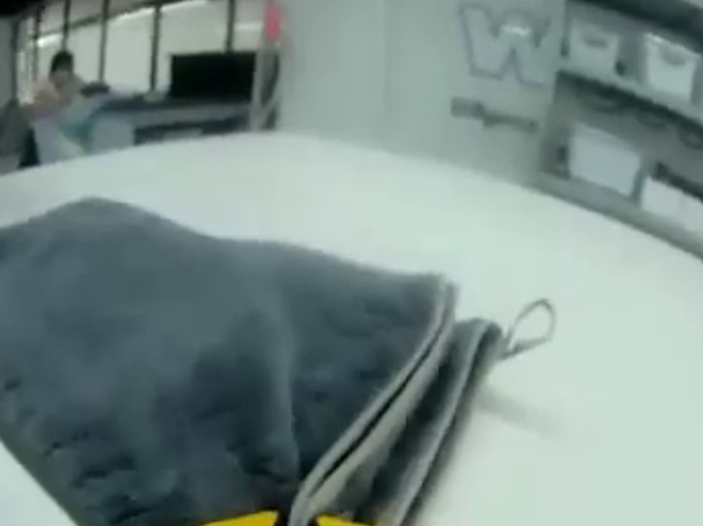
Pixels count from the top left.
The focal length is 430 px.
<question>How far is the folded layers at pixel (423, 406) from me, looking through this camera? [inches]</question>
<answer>6.1 inches from the camera.</answer>
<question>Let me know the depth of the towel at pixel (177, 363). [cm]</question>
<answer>Depth: 16.1 centimeters.</answer>
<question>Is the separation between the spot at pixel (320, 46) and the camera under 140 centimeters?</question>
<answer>No.</answer>
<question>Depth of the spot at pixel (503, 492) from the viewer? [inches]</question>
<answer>The depth is 6.1 inches.</answer>
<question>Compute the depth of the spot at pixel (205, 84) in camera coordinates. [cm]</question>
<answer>I'd estimate 353.5 centimeters.</answer>
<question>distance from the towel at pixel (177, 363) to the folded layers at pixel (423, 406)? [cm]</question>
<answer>The distance is about 9.8 centimeters.</answer>
